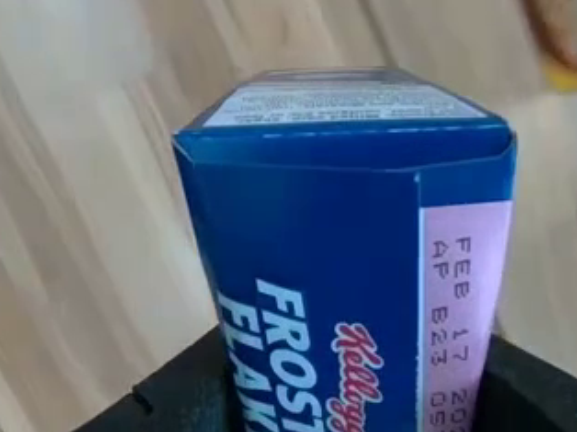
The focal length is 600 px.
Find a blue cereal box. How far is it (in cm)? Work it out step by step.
Position in the image: (348, 164)
Edge pixels: (219, 319), (493, 316)
Apparent size = sqrt((493 - 219)^2 + (319 - 316)^2) = 274 px
Real size: about 3.6 cm
Distance from the camera = focal length * real size / apparent size = 600 * 3.6 / 274 = 7.9 cm
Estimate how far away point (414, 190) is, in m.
0.071
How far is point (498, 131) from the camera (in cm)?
7.2
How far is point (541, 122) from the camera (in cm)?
20.5
